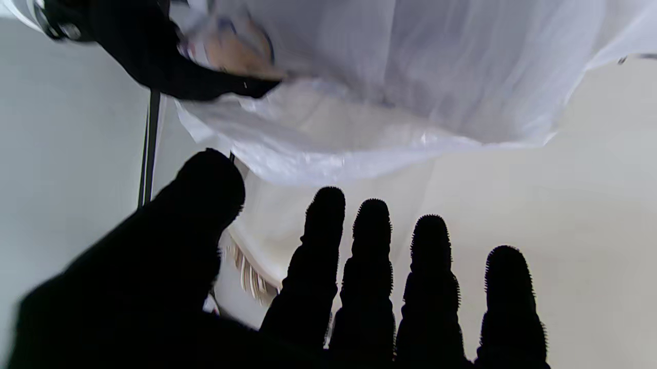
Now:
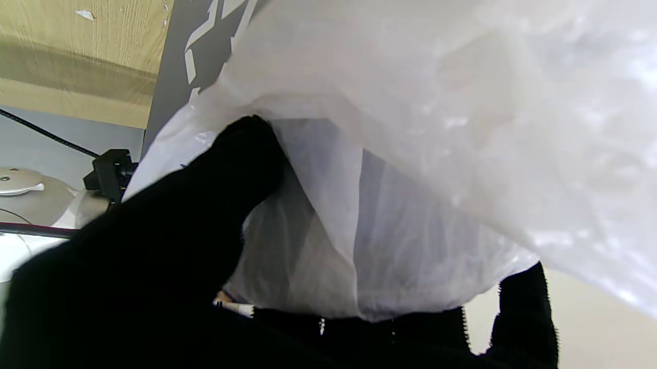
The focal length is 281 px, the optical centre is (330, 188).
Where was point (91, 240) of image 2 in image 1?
on the gripper
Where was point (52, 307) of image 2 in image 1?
on the gripper
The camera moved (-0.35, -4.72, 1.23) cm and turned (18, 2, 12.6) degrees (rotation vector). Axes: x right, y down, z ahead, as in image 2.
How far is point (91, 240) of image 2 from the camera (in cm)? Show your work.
In image 1: it moves with the camera, so can't triangulate
Estimated depth ≈ 5.0 cm
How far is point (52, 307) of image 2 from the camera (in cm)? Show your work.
In image 1: it moves with the camera, so can't triangulate
Estimated depth ≈ 4.4 cm
